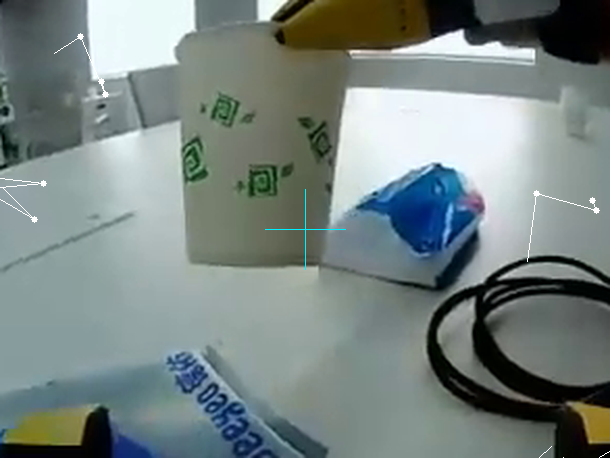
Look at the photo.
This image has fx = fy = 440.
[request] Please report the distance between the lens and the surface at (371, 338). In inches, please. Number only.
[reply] 10
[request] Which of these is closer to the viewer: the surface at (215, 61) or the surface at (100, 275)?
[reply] surface at (215, 61)
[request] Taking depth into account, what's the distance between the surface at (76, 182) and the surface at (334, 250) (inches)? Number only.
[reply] 20
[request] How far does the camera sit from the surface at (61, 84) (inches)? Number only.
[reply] 101
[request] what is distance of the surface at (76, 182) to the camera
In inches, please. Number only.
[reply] 25
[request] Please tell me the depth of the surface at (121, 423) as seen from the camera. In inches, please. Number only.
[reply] 7
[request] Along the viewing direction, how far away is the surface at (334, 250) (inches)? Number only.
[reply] 13
